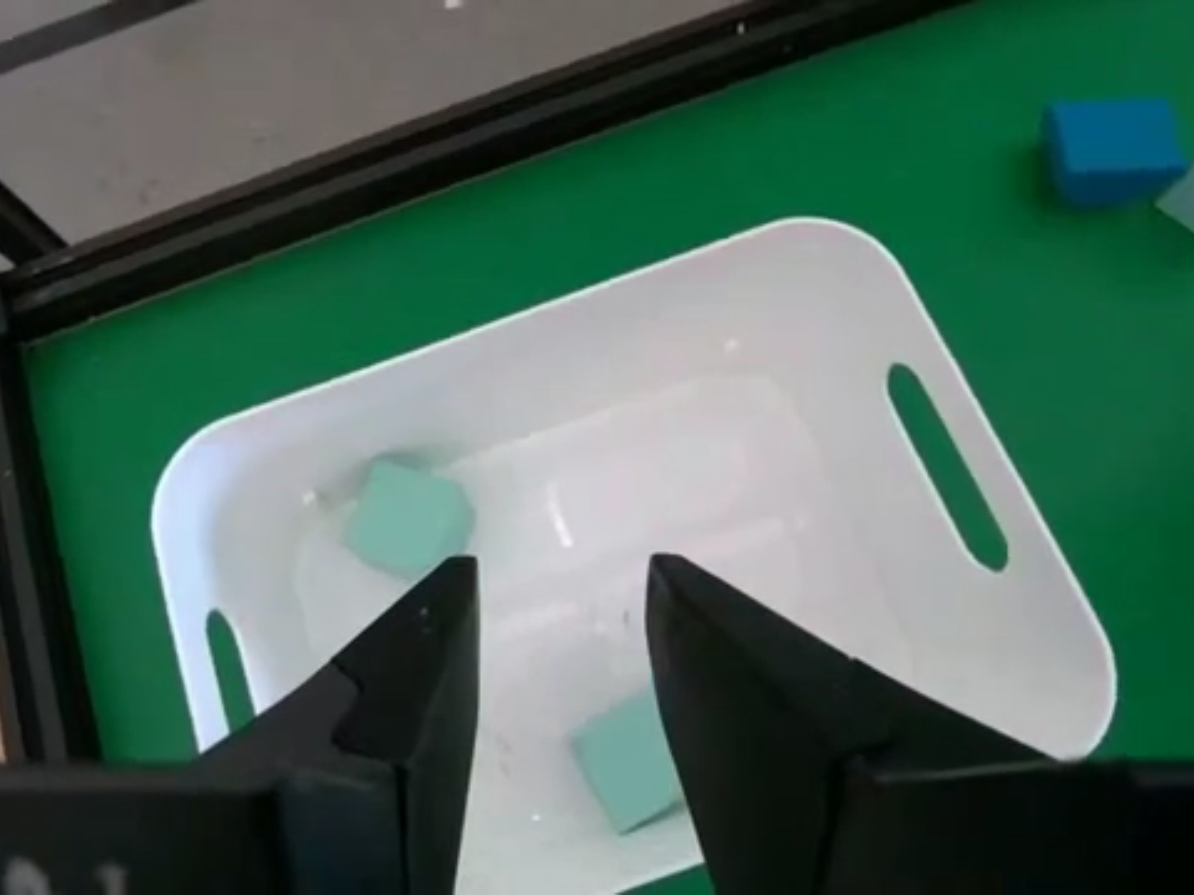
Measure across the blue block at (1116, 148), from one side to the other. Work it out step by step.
Real size ~ 3.4 cm
Opposite edges: (1113, 101), (1120, 203)
Size in the image = sqrt((1120 - 1113)**2 + (203 - 101)**2) = 102 px
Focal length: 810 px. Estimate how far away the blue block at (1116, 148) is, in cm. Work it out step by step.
Distance from the camera = focal length * real size / size in the image = 810 * 3.4 / 102 = 27.0 cm
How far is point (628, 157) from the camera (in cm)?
31.0
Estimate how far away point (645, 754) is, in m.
0.24
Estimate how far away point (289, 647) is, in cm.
26.8
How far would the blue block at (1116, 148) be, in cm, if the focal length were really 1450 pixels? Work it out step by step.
Distance from the camera = focal length * real size / size in the image = 1450 * 3.4 / 102 = 48.3 cm
